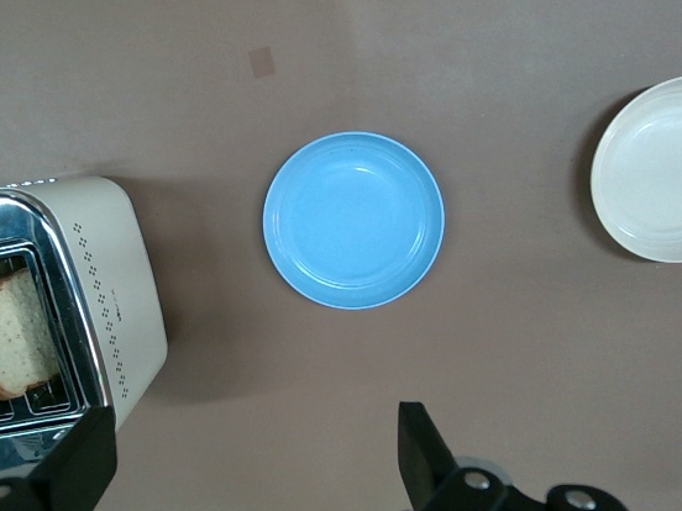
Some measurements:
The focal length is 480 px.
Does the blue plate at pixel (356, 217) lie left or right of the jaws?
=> right
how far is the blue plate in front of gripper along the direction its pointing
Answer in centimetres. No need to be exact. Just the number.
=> 38
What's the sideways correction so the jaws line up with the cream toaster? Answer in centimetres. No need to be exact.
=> 16 to the left
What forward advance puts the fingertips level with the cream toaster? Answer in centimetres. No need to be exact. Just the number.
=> 28
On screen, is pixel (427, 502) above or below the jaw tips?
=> below
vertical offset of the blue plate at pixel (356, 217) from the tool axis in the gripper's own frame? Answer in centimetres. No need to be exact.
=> 5 up
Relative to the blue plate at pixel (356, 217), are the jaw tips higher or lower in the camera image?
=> lower
